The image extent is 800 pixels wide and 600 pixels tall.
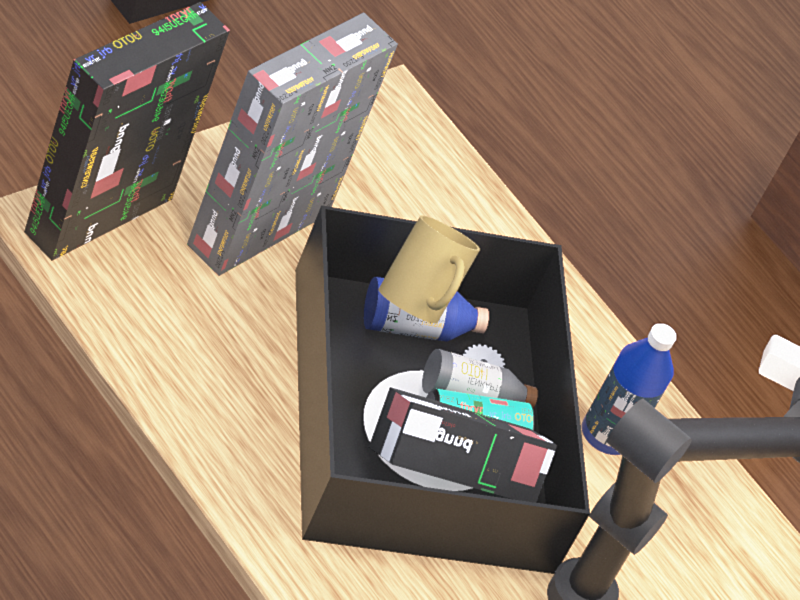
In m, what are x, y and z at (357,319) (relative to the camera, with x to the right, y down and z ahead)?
(-0.051, 0.023, 3.364)

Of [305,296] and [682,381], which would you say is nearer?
[305,296]

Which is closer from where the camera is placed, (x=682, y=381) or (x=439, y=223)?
(x=439, y=223)

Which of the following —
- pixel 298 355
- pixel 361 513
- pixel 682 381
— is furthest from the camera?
pixel 682 381

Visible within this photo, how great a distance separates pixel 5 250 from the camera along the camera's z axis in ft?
10.80

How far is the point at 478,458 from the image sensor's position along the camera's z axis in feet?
10.23

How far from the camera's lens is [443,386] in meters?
3.24

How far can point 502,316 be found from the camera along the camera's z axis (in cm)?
343.6

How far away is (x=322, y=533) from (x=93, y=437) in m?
1.21

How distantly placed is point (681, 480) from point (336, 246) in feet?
1.64

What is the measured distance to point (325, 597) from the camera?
3089 mm

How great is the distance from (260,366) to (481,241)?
311 mm

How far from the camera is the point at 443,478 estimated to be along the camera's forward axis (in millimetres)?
3109

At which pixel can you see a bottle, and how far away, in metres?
(630,385), 3.256 metres

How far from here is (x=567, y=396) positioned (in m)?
3.25

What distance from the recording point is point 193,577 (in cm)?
415.6

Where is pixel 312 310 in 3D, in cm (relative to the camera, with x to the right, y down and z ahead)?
(-10.2, 1.2, 326.1)

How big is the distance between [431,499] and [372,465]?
159 mm

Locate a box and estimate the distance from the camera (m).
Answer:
(125, 129), 3.181 m
